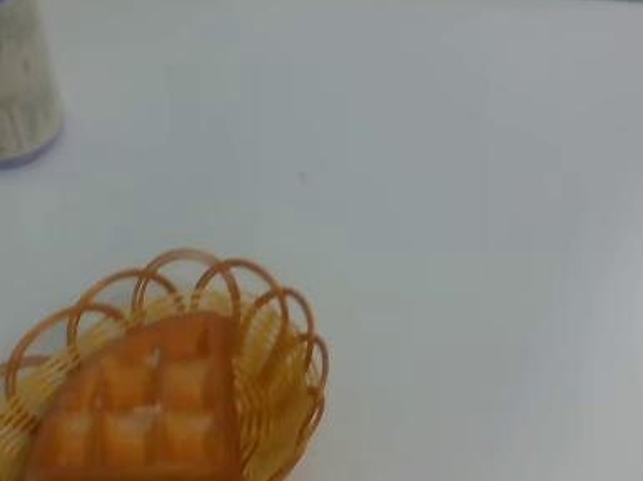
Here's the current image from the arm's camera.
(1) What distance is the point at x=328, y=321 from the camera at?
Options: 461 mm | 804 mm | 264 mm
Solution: 461 mm
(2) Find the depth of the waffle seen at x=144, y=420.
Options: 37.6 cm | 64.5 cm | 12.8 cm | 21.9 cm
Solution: 37.6 cm
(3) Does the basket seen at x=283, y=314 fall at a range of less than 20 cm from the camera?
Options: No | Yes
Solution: No
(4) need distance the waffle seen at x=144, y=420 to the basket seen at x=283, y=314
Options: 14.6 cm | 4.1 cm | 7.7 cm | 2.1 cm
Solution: 7.7 cm
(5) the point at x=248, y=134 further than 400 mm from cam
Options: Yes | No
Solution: Yes
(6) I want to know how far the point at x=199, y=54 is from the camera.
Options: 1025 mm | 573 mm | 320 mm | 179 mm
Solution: 573 mm
